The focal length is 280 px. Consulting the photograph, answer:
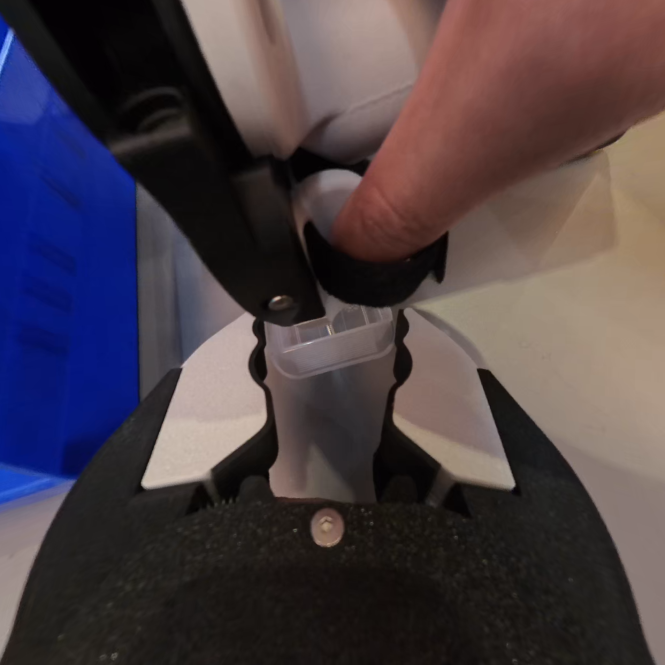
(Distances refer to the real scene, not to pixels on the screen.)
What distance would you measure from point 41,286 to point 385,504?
0.539ft

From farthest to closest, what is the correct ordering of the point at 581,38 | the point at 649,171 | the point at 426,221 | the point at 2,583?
1. the point at 649,171
2. the point at 2,583
3. the point at 426,221
4. the point at 581,38

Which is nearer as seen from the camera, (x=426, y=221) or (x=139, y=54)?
(x=139, y=54)

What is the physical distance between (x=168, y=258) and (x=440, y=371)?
0.701ft

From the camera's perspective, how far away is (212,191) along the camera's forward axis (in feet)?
0.129

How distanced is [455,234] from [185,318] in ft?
0.632

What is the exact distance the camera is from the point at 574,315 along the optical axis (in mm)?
161

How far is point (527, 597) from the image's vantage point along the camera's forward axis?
0.042 metres

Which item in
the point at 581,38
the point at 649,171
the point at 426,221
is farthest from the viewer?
the point at 649,171

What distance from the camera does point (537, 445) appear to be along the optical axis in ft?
0.219

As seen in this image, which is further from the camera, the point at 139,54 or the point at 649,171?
the point at 649,171

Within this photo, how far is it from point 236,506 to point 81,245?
181 mm

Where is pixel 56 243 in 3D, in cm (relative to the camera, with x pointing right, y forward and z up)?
(-13.7, 13.9, 4.4)

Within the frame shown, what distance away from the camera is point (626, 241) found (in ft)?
0.571

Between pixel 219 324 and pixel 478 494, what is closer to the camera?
pixel 478 494

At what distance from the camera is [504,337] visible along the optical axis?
161mm

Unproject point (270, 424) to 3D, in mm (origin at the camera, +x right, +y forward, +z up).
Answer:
(-16, 73, -24)

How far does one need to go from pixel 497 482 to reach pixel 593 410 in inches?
4.98

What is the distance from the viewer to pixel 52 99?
6.57 inches

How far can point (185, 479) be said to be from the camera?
0.197ft

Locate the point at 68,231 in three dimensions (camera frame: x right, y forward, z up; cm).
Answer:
(-14.1, 15.0, 5.4)

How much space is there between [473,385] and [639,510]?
12.0cm

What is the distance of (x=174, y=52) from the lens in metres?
0.033
